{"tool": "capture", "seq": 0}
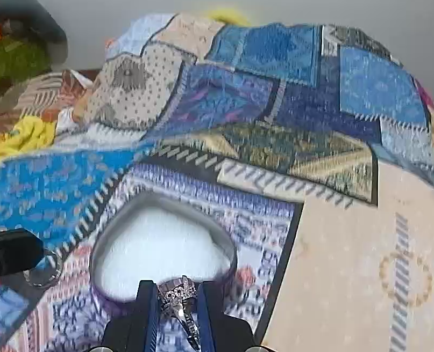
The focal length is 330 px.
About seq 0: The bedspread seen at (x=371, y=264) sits 251 millimeters from the camera.
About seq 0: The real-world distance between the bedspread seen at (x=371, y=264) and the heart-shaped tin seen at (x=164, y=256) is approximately 170 millimeters.
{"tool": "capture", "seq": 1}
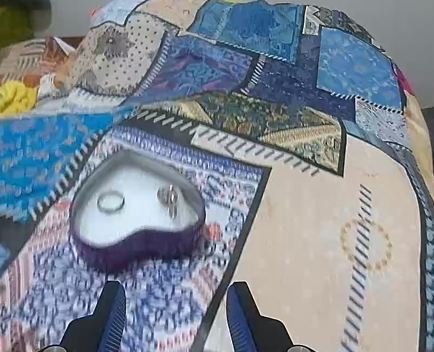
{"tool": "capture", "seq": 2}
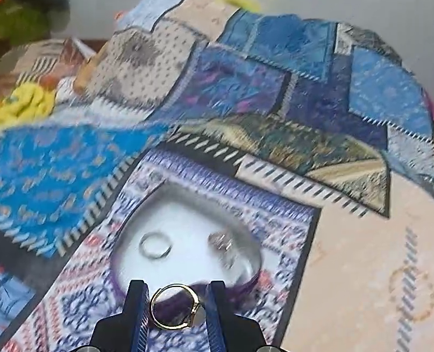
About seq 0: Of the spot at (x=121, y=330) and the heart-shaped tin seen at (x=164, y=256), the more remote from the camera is the heart-shaped tin seen at (x=164, y=256).
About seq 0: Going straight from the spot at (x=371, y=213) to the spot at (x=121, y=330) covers 275 millimeters.
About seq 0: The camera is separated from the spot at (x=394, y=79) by 644 millimeters.
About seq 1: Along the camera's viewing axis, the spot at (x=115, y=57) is 640 millimeters out.
